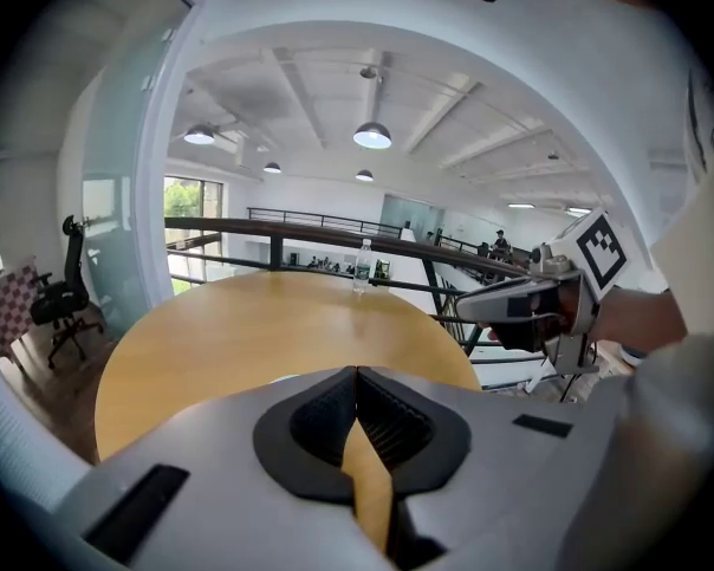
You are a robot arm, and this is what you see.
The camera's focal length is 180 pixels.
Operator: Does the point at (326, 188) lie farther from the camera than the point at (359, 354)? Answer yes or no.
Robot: yes
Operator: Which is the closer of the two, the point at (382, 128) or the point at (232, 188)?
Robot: point at (382, 128)
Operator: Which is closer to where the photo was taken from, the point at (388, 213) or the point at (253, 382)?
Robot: point at (253, 382)
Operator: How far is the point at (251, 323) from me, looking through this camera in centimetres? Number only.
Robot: 46
